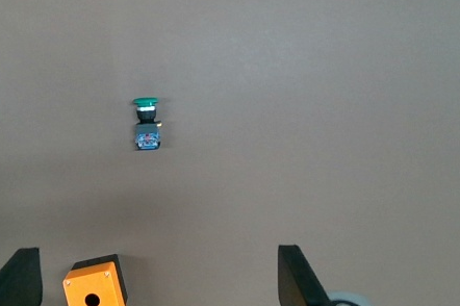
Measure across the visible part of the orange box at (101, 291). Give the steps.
Real span ≈ 8.4 cm
Edge pixels: (67, 299), (124, 286)
Span in the image = sqrt((124 - 67)^2 + (299 - 286)^2) = 58 px
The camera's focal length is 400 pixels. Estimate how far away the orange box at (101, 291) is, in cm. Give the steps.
Depth = focal length * real span / span in the image = 400 * 8.4 / 58 = 57.9 cm
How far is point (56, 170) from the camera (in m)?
0.641
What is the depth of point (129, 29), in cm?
63.2
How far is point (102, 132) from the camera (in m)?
0.639
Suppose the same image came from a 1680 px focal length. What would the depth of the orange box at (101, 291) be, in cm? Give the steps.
Depth = focal length * real span / span in the image = 1680 * 8.4 / 58 = 243.3 cm
